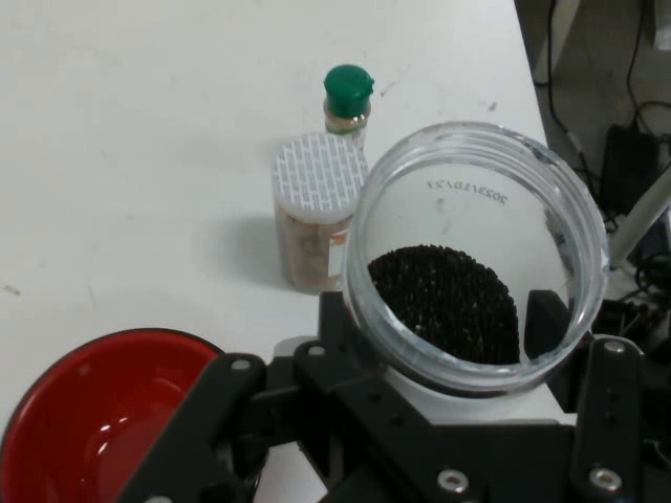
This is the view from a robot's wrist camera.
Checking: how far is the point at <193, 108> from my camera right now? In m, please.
0.594
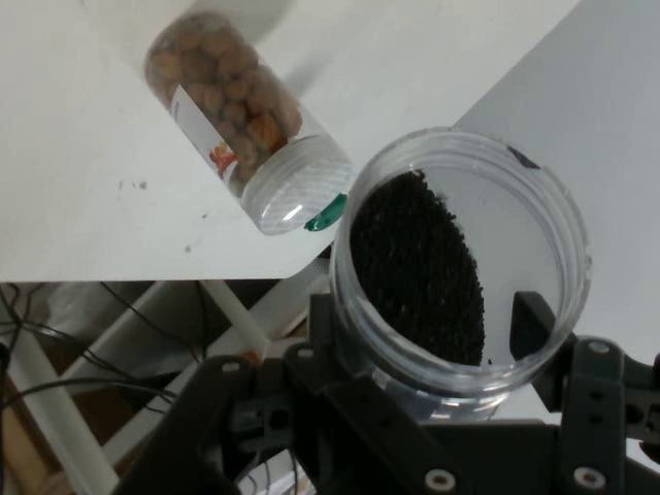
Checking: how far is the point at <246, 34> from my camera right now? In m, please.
0.400
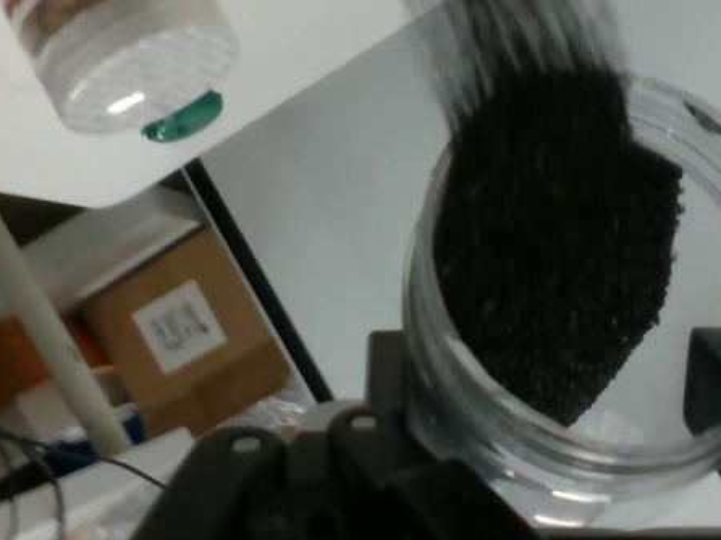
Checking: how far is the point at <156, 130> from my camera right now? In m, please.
0.429
